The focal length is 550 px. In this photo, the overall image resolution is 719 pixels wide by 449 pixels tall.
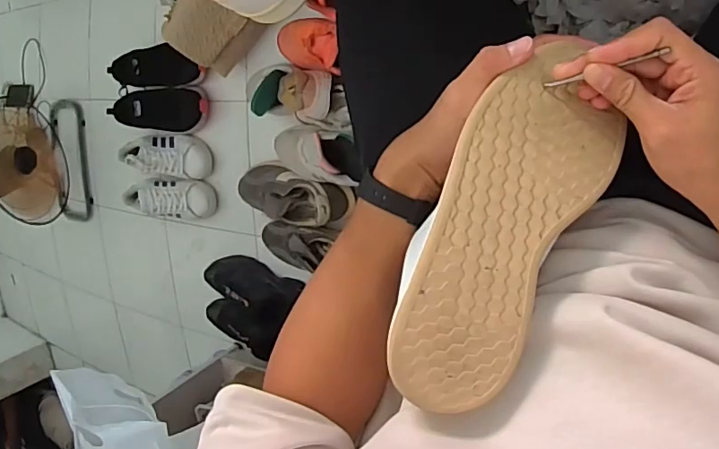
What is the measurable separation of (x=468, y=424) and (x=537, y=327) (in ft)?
0.246

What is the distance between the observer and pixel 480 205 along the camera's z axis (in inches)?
12.56

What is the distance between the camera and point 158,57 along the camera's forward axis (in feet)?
3.659

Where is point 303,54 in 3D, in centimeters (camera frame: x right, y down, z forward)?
(-11.0, -30.8, 98.5)

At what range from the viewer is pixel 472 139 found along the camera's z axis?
1.058ft

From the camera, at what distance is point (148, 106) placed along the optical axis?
3.806 feet

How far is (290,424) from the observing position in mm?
370

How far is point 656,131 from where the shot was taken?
0.940 feet

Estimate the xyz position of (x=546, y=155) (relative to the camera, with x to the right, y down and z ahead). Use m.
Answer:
(0.114, -0.041, 0.322)

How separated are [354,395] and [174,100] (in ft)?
3.029

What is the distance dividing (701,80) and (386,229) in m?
0.231

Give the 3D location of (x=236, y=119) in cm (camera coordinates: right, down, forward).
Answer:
(-27.0, -21.6, 116.7)

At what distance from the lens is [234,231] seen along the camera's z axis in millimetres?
1243

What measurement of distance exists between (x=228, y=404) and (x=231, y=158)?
88.6cm

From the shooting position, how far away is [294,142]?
1.002 m

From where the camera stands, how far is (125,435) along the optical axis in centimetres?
74.0
